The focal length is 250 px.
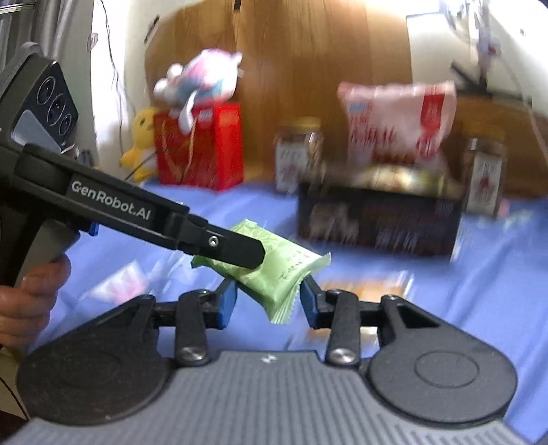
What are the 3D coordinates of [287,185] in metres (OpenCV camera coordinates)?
(0.044, -0.067, 0.513)

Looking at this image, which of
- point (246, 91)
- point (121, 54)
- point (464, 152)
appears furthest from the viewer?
point (121, 54)

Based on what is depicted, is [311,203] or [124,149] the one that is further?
[124,149]

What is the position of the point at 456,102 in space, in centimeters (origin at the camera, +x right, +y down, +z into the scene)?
(35.2, -21.3, 33.6)

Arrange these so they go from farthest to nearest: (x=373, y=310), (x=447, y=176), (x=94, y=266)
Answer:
(x=447, y=176) > (x=94, y=266) > (x=373, y=310)

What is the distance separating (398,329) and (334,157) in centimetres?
52.0

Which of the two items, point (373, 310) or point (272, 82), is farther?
point (272, 82)

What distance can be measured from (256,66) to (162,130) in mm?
278

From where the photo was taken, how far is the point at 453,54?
33.7 centimetres

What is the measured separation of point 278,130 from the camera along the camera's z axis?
499 millimetres

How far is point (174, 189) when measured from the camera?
57.3 cm

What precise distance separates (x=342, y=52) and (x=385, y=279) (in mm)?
469

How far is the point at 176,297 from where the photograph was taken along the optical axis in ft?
0.754

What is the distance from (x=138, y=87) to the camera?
0.726 m

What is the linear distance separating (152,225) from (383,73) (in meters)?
0.534

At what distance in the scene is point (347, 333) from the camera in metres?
0.066

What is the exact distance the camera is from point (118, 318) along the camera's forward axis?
0.239ft

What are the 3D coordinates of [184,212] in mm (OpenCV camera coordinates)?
(-35, -3, 107)

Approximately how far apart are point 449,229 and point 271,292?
23.3 centimetres

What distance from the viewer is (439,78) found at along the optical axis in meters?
0.378

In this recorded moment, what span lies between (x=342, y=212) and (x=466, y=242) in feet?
0.650

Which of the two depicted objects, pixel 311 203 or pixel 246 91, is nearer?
pixel 311 203

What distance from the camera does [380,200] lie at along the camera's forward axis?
26.5 centimetres
